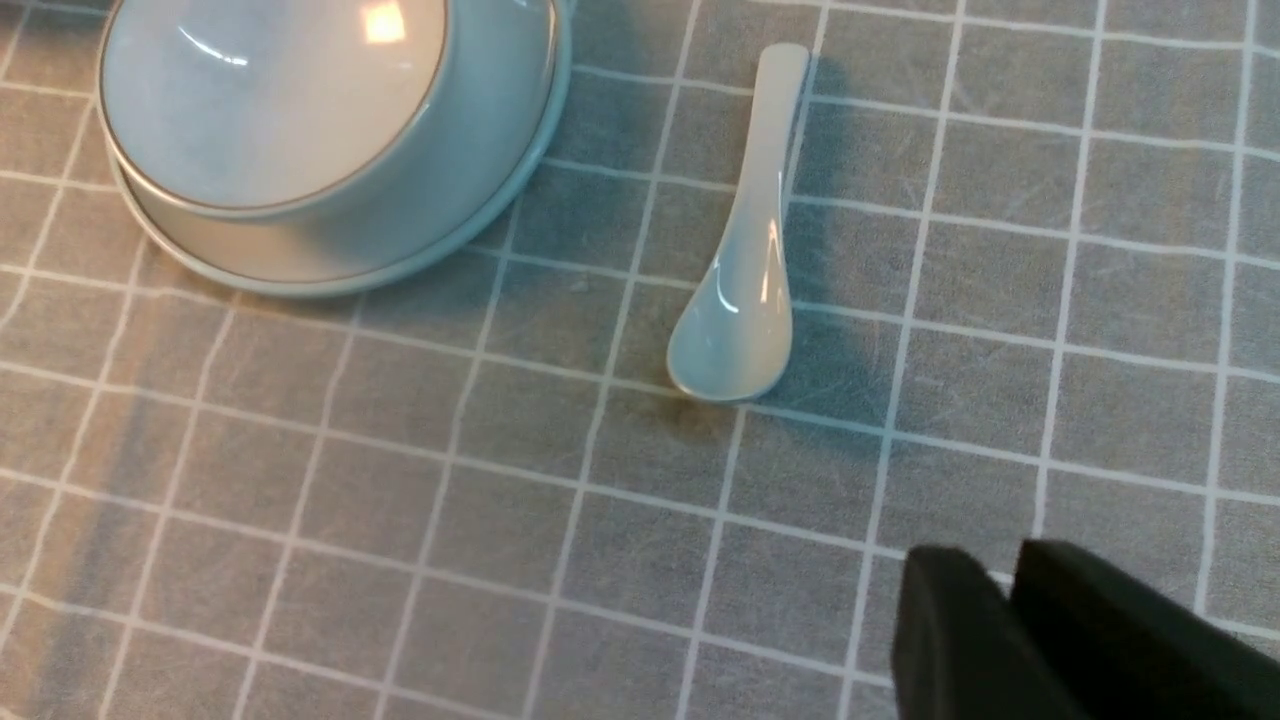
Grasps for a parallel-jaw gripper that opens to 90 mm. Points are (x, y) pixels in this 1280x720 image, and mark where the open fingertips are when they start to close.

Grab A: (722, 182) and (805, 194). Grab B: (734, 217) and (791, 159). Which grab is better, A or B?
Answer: A

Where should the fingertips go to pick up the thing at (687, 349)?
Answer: [[707, 197], [816, 213]]

